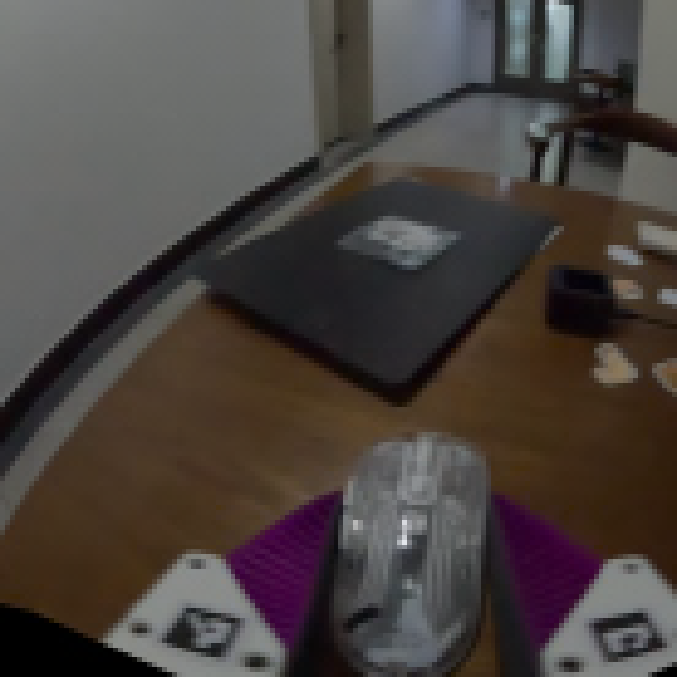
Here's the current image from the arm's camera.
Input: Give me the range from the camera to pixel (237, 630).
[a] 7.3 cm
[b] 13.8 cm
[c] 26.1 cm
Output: [a] 7.3 cm
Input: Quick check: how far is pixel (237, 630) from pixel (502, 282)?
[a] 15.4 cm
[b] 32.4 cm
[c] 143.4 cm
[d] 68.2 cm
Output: [b] 32.4 cm
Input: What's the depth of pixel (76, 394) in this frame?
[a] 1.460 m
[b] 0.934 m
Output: [a] 1.460 m
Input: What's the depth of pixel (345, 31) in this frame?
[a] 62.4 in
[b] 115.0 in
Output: [b] 115.0 in
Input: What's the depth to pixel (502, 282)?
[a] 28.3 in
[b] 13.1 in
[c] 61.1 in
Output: [b] 13.1 in
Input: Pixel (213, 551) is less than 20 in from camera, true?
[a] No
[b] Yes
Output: [b] Yes
